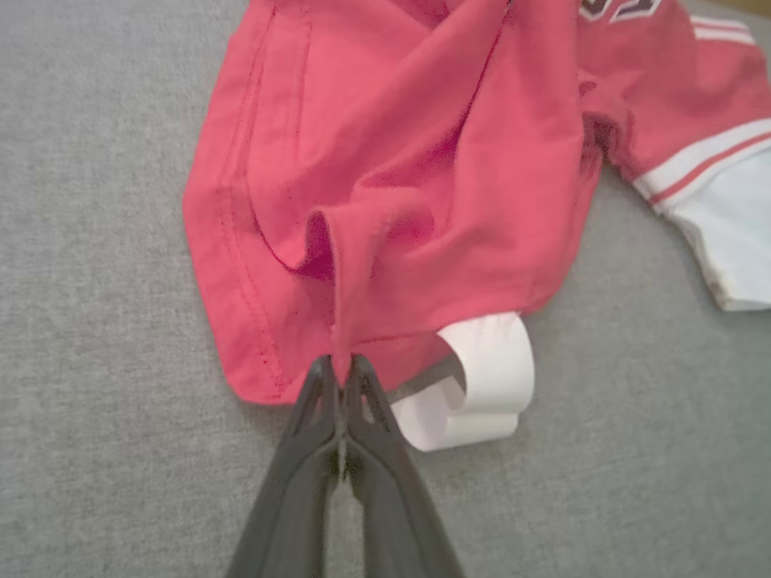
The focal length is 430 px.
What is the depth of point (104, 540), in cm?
10.4
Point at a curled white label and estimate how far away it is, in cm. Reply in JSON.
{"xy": [481, 382], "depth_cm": 11.0}
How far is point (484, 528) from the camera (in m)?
0.122
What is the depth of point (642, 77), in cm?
19.1
